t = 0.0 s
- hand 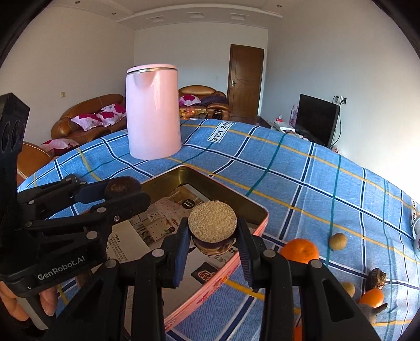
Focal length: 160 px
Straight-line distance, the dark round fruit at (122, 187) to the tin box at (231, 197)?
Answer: approx. 12.8 cm
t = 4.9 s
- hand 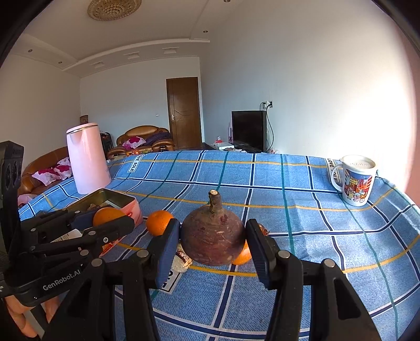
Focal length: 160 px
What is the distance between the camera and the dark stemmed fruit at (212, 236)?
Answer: approx. 10.0 cm
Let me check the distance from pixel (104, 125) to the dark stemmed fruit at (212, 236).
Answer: approx. 465.1 cm
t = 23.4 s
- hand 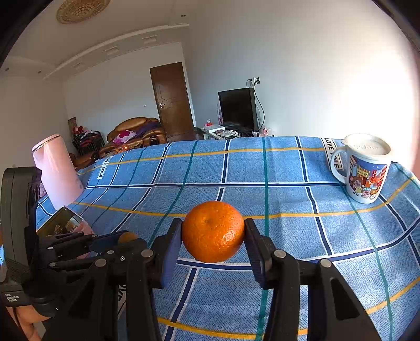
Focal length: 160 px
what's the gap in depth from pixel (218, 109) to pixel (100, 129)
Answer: approx. 84.4 cm
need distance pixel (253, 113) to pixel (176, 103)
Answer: approx. 320.4 cm
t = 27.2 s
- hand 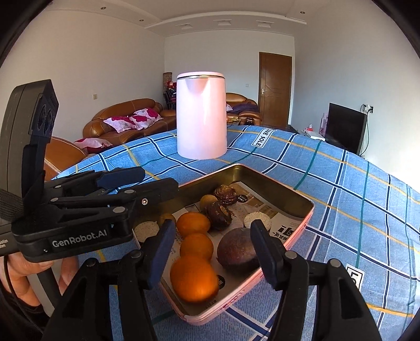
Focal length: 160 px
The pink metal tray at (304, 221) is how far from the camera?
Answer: approx. 15.3 cm
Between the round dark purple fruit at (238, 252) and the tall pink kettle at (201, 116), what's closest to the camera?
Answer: the round dark purple fruit
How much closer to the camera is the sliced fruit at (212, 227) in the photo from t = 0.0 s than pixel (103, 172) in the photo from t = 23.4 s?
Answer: 31.4 cm
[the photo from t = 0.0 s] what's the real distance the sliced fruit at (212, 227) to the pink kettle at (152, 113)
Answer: approx. 28.8 cm
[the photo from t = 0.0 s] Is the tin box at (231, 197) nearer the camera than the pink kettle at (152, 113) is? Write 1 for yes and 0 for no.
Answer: 1
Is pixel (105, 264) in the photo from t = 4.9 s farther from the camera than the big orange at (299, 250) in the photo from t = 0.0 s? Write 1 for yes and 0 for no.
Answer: 0
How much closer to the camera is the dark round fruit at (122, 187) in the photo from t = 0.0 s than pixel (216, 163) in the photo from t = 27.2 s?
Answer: 24.3 cm
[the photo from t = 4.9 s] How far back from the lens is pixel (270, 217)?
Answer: approx. 26.6 cm
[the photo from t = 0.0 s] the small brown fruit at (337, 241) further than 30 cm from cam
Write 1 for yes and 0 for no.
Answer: 0
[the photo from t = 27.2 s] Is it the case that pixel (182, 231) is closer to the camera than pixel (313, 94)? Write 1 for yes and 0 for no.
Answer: 1
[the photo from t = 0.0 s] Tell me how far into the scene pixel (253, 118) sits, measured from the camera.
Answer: approx. 410.7 cm
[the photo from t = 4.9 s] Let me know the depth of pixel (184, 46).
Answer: approx. 279.1 cm
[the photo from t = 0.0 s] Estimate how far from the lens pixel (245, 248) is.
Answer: approx. 8.5 cm
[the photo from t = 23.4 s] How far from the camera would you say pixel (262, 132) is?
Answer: approx. 141.5 cm
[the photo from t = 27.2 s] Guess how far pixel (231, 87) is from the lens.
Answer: approx. 360.8 cm
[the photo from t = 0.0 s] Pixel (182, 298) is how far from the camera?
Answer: approx. 12.2 cm
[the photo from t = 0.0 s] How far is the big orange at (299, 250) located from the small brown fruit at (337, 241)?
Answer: approx. 8.4 cm
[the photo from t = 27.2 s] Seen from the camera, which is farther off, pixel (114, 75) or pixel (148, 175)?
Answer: pixel (114, 75)
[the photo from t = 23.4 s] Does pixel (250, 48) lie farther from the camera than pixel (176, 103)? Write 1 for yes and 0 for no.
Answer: 0
